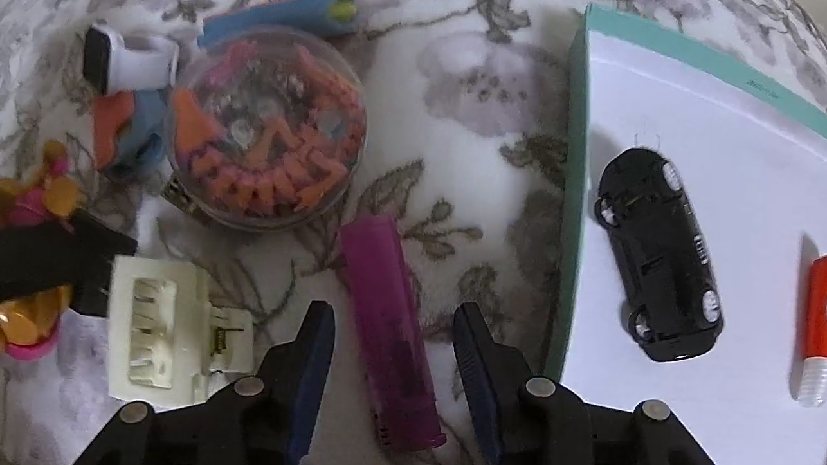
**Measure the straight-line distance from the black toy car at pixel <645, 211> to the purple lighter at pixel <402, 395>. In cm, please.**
10.0 cm

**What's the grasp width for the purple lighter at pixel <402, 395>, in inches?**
0.8 in

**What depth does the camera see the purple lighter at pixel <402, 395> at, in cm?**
11.5 cm

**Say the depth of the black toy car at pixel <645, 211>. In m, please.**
0.114 m

